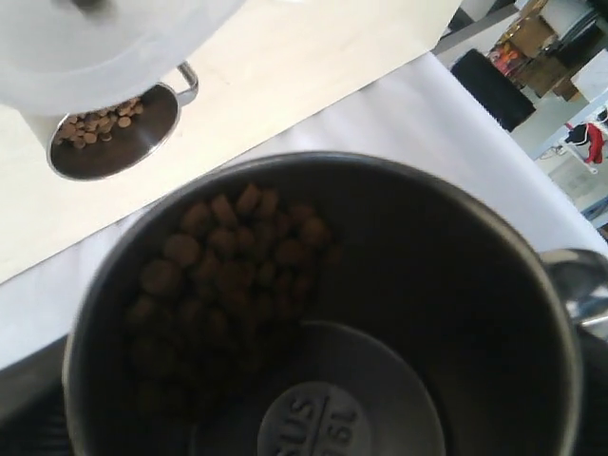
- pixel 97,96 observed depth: 0.115 meters
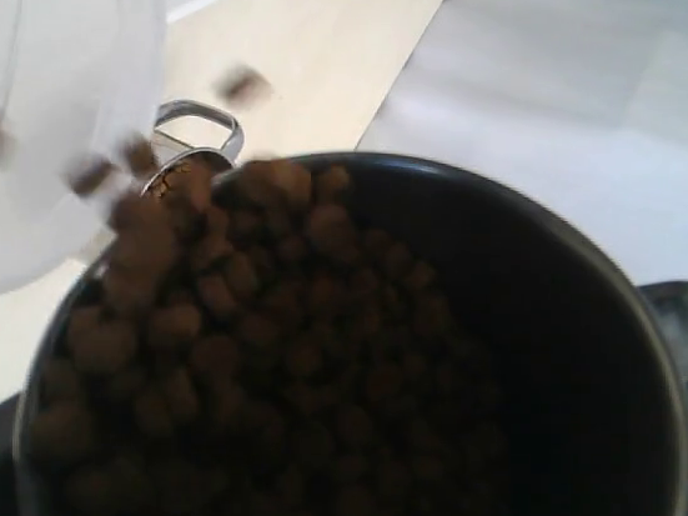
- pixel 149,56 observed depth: 0.122 meters
